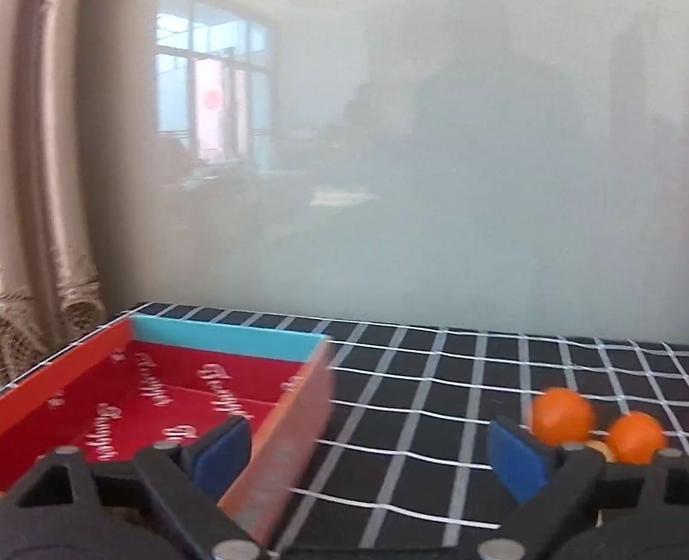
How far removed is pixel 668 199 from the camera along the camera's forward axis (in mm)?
366

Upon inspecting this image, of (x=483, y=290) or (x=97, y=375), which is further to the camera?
(x=483, y=290)

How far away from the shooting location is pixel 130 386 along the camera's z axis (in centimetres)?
32.2

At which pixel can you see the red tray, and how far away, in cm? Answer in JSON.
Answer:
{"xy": [97, 383], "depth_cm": 28.9}

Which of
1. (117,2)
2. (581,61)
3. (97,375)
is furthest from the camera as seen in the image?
(117,2)

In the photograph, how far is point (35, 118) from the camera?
475 millimetres

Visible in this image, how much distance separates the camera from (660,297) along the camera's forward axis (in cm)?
39.2

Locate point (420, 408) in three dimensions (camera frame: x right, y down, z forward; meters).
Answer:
(0.053, 0.090, 0.305)

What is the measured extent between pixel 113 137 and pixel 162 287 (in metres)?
0.23

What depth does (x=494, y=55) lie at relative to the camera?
388 mm

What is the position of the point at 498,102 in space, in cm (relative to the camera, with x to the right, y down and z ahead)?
(14.8, -17.7, 40.1)

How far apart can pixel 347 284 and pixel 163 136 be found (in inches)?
12.00

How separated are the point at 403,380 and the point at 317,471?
120mm

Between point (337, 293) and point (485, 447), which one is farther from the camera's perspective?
point (337, 293)

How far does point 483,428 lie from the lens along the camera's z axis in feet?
0.91

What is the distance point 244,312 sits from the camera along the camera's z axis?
1.634 feet

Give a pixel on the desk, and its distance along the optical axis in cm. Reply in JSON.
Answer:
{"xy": [441, 389], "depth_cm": 32.7}

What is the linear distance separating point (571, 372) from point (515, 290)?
0.13m

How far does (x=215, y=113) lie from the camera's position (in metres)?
0.50
